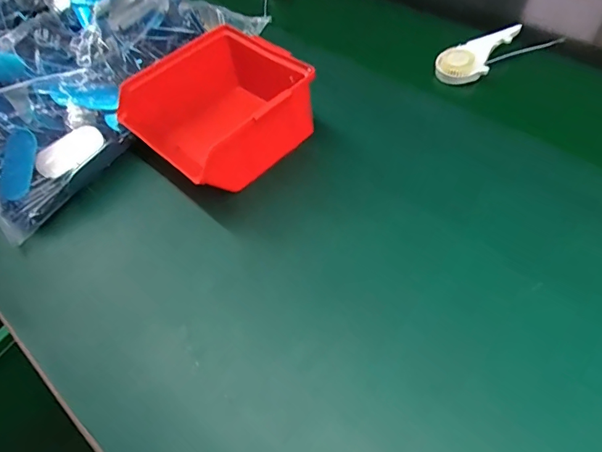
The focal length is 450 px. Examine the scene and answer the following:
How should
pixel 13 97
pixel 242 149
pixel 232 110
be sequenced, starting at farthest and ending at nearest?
1. pixel 232 110
2. pixel 13 97
3. pixel 242 149

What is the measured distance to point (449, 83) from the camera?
44.7cm

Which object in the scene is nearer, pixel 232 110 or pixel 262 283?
pixel 262 283

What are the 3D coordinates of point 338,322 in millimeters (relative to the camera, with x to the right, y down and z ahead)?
(30, 78, 369)

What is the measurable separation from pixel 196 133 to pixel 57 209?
0.469 ft

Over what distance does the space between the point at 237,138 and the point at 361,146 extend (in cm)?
11.6

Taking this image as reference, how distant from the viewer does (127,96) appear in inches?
14.85

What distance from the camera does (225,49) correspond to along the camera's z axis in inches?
16.51

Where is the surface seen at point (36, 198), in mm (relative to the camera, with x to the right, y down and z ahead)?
(-220, -23, 375)

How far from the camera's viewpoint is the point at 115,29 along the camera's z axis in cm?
41.2

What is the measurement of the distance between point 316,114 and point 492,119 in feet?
0.543

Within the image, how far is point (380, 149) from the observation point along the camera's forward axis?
0.393 m

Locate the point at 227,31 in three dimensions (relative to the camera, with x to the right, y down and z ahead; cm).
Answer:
(-6.7, -17.8, 41.3)

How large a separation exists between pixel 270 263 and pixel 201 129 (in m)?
0.172

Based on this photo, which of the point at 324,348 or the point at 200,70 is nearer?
the point at 324,348

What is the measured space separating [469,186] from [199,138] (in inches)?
10.19

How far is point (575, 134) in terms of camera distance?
40.2 centimetres

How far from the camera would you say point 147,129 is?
402 mm

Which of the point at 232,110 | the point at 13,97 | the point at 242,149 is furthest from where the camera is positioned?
the point at 232,110

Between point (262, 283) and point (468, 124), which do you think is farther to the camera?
point (468, 124)

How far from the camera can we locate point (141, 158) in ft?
1.340

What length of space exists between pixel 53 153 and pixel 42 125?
1.18 inches

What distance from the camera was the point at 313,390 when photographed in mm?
372
